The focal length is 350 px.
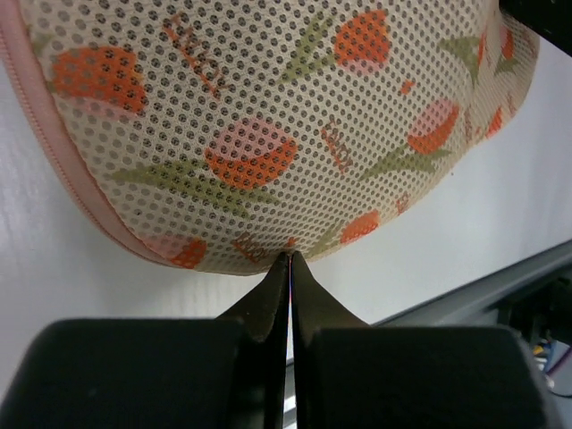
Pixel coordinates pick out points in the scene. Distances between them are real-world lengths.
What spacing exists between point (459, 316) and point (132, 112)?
0.289 m

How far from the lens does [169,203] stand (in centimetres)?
10.8

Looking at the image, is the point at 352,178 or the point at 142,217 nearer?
the point at 142,217

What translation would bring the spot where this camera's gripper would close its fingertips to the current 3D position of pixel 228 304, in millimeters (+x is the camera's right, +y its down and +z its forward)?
(-28, 23, 16)

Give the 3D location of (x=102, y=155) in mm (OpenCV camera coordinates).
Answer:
(-51, -16, 94)

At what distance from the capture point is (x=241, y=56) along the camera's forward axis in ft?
0.336

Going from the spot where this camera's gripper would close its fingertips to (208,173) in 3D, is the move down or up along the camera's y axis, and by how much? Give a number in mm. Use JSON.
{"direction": "up", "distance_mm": 32}

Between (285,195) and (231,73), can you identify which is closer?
(231,73)

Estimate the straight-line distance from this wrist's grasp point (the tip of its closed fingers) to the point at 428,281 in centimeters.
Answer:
15.0

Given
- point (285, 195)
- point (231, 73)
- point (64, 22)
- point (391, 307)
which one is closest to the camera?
point (64, 22)

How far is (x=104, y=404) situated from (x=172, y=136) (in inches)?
3.25

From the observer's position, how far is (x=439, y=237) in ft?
0.822

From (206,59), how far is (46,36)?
38 mm

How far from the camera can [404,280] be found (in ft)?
0.781

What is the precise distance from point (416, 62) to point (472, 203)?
0.167m

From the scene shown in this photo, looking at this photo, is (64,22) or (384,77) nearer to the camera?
(64,22)

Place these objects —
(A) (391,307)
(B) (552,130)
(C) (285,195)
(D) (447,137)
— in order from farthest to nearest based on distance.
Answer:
(B) (552,130) → (A) (391,307) → (D) (447,137) → (C) (285,195)

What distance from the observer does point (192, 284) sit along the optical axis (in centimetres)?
15.3

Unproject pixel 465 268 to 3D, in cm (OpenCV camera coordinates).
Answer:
(14.1, 4.3, 28.1)

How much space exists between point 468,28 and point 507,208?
20.7 centimetres

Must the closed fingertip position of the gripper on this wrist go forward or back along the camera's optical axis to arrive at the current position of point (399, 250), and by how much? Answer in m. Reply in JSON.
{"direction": "forward", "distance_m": 0.079}

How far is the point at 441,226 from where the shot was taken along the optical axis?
0.249 metres

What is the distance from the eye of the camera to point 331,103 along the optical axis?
121mm

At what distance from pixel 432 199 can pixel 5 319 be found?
23.1cm

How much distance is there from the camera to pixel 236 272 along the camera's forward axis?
13.6 cm

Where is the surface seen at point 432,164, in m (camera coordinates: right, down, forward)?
(0.067, -0.024, 0.166)

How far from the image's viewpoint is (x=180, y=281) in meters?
0.150
